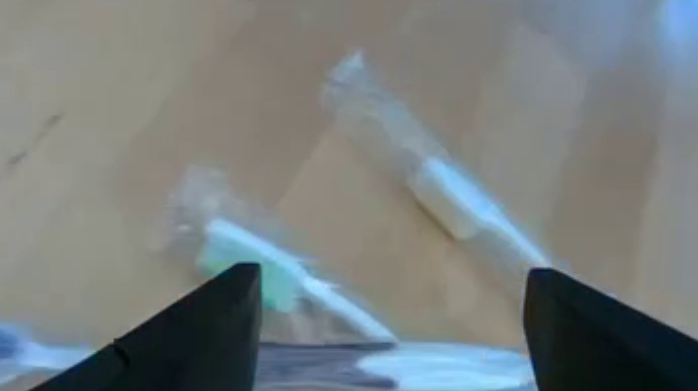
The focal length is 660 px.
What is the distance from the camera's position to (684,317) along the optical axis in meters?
0.28

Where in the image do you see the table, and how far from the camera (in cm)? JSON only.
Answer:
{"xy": [386, 294], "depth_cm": 21.4}

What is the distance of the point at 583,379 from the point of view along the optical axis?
8.7 cm

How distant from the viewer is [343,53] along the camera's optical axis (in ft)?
0.82

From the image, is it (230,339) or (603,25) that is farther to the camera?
(603,25)

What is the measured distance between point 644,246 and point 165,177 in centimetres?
20.9

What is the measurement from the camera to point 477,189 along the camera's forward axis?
0.833 ft

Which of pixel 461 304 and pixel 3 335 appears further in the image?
pixel 461 304

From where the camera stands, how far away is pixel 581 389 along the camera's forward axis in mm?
88

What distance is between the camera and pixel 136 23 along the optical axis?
0.21 meters

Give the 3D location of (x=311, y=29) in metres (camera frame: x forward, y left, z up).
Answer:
(0.246, 0.014, 0.063)

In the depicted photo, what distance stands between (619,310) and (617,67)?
11.20 inches

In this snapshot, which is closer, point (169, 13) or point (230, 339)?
point (230, 339)

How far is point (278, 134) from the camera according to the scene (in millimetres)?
219

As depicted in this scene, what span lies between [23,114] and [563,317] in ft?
0.51

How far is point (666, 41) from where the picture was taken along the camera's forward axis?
378 millimetres

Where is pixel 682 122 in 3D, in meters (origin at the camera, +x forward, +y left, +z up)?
(0.350, -0.176, 0.039)

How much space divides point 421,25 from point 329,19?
0.151 ft
